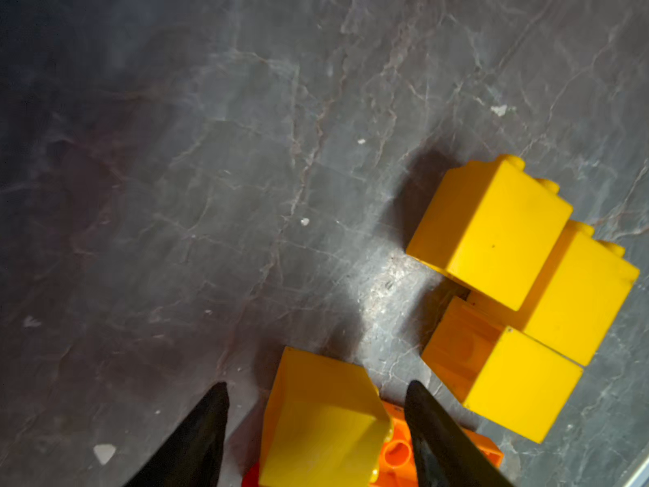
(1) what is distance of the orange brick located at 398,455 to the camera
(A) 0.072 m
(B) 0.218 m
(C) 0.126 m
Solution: (C) 0.126 m
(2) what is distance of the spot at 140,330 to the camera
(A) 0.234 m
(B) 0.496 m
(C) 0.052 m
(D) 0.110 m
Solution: (D) 0.110 m
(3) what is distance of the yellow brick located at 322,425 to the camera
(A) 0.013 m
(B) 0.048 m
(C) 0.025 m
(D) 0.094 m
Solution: (D) 0.094 m
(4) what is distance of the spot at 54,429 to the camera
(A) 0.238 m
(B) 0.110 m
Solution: (B) 0.110 m
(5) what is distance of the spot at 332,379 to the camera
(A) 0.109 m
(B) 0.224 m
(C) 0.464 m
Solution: (A) 0.109 m
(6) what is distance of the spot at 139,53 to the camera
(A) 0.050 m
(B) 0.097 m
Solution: (B) 0.097 m
